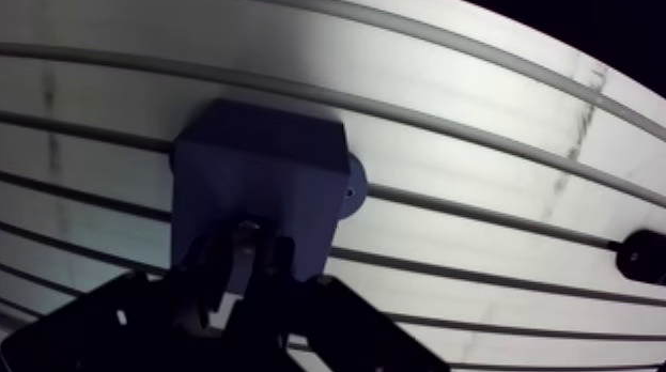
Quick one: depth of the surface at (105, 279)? 11.1 inches
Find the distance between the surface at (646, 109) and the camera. 8.9 inches
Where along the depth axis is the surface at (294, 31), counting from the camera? 8.2 inches
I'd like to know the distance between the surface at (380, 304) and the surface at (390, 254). 1.8 inches
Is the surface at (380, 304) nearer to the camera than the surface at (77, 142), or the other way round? The surface at (77, 142)
